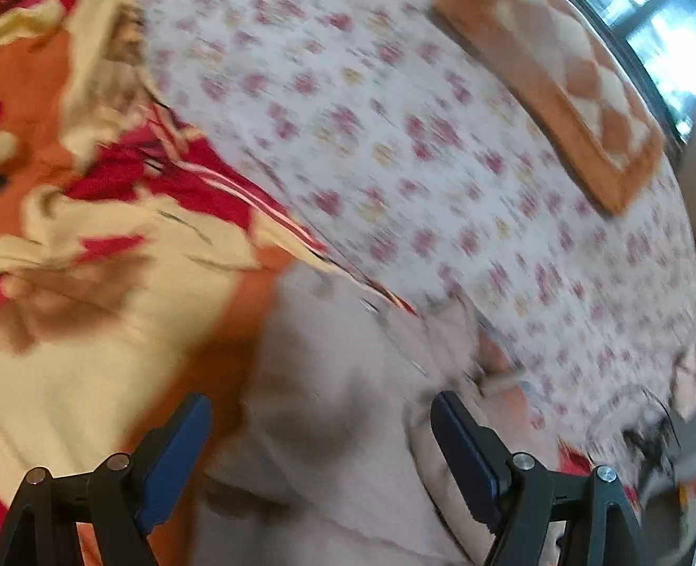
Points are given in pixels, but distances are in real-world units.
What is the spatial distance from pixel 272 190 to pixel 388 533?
333mm

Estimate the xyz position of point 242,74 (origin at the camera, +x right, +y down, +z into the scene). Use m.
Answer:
(-0.111, -0.234, 0.292)

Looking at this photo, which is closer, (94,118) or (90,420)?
(90,420)

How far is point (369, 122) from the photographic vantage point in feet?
1.069

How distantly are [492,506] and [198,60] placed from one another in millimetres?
433

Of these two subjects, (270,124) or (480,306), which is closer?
(270,124)

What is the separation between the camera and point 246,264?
10.20 inches

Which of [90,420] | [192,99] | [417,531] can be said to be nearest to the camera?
[90,420]

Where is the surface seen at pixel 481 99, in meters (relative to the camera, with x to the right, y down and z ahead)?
(0.167, -0.227, 0.327)

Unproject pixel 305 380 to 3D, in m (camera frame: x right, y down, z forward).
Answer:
(-0.024, 0.056, 0.179)

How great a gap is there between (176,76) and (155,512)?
0.405 meters

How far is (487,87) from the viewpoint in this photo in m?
0.321

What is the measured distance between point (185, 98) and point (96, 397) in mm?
324

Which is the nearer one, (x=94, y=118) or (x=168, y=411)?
(x=168, y=411)

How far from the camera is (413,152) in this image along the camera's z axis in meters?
0.337

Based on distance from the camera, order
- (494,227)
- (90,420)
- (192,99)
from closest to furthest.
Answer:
(90,420), (192,99), (494,227)

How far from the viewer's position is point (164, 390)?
6.10 inches

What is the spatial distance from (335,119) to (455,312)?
0.251 metres

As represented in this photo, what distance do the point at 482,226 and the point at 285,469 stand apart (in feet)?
1.102

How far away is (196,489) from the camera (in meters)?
0.129

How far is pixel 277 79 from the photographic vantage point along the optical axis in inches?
11.85

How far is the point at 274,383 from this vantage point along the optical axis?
174 millimetres

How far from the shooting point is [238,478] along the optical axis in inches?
4.97
